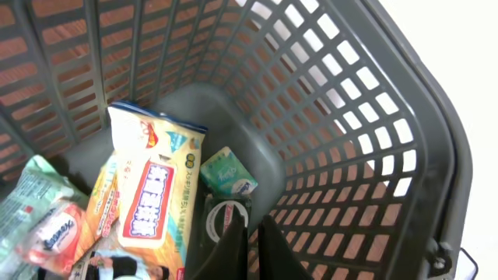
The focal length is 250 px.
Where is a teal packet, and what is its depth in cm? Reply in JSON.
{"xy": [226, 176], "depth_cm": 35.5}
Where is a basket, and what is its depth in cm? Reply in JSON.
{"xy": [298, 74], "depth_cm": 32.4}
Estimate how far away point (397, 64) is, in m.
0.25
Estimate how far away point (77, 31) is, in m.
0.17
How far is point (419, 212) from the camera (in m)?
0.20
